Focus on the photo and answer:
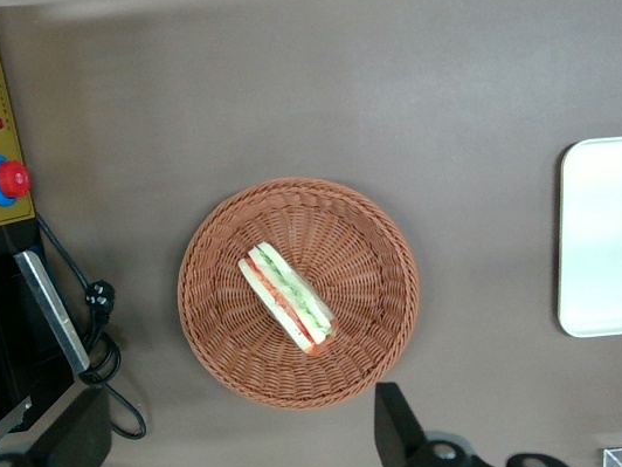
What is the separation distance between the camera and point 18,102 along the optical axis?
0.550 m

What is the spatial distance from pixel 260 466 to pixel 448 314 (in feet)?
1.138

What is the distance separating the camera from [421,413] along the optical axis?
0.640 m

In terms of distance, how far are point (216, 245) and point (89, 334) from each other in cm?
21.5

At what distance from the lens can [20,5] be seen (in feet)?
1.742

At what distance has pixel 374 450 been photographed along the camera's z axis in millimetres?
650

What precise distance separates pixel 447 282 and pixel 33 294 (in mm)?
513

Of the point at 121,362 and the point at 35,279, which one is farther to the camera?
the point at 121,362

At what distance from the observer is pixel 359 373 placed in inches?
22.65

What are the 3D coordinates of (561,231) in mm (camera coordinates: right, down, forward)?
(328, -3, 595)

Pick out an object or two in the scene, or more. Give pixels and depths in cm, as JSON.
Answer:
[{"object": "sandwich", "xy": [287, 297], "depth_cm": 51.0}, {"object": "basket", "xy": [214, 322], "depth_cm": 58.6}, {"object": "tray", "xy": [612, 242], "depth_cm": 60.0}]

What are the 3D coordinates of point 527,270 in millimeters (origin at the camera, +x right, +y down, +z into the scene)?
(289, 50, 606)

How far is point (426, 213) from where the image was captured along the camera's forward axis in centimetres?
58.9

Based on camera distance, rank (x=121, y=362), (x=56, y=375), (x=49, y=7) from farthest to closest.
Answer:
(x=121, y=362), (x=56, y=375), (x=49, y=7)

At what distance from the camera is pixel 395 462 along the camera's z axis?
120 mm

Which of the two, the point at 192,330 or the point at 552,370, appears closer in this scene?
the point at 192,330

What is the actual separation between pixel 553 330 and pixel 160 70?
0.617 meters

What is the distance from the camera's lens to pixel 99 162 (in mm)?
566
